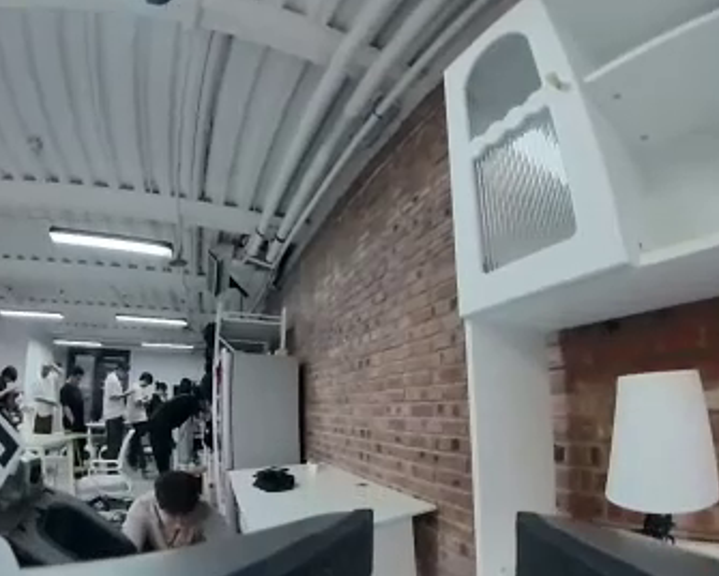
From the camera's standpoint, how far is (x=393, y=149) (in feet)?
5.804

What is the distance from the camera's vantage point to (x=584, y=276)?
13.60 inches

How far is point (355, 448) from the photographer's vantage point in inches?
63.54

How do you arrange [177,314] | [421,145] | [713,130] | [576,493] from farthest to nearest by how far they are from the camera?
1. [177,314]
2. [421,145]
3. [576,493]
4. [713,130]

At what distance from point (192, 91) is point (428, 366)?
226.6cm

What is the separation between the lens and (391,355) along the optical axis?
139.8 cm

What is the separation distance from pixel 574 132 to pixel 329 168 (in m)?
1.904

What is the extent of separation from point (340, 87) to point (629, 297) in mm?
1968

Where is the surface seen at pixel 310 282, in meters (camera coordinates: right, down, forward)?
(-0.413, -0.048, 2.802)

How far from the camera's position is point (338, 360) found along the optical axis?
1.987 meters

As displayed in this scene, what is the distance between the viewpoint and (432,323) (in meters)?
1.164

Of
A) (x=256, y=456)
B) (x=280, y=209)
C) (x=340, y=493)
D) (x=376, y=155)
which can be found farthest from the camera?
(x=280, y=209)

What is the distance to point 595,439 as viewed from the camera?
0.528 metres

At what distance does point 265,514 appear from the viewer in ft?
3.316

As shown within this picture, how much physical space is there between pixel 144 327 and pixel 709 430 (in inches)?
276.39

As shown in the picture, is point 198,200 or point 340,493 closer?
point 340,493

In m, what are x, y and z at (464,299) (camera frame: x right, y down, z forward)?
(0.182, 0.017, 0.549)

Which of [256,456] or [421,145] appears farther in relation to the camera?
[256,456]

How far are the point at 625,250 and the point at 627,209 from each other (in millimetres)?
92

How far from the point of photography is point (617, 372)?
0.523 m

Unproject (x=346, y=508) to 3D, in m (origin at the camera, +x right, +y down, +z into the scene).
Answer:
(-0.082, 0.790, 1.032)

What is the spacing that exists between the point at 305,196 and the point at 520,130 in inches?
79.33

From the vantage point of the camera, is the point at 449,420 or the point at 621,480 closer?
the point at 621,480
